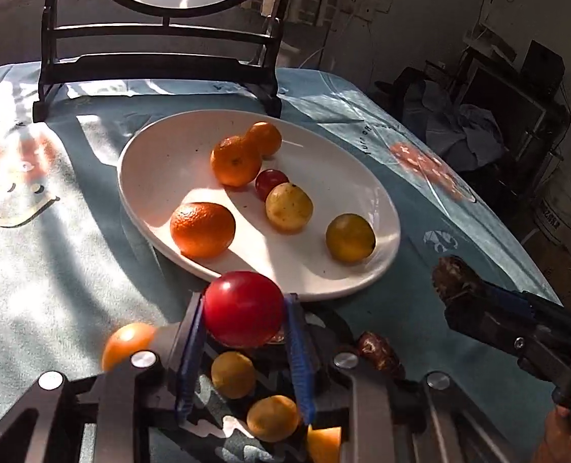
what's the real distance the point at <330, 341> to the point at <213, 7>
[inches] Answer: About 17.5 in.
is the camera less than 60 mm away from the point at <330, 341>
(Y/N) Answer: N.
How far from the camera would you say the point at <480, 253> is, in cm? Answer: About 32.8 cm.
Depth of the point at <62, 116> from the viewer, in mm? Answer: About 291 mm.
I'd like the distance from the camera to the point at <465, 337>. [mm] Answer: About 242 mm.
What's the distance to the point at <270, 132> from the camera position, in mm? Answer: About 325 mm.
